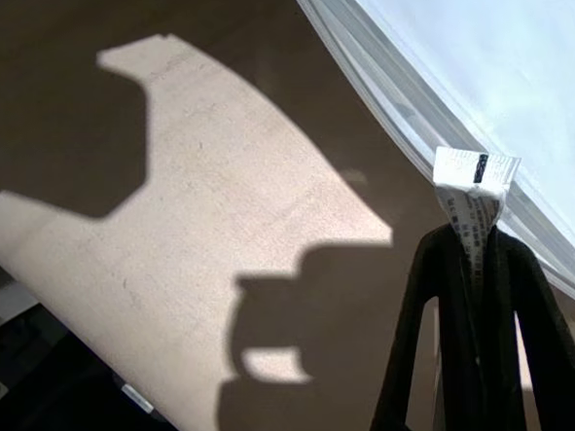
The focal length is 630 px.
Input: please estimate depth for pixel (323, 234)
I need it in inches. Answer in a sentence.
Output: Pixel (323, 234) sits 9.0 in from the camera.
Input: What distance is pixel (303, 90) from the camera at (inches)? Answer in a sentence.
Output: In camera coordinates, pixel (303, 90) has a depth of 9.2 in.
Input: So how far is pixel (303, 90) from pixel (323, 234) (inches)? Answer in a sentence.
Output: As the crow flies, pixel (303, 90) to pixel (323, 234) is 2.1 in.
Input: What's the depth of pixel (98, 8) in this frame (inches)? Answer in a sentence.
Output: The photo places pixel (98, 8) at a depth of 9.6 in.
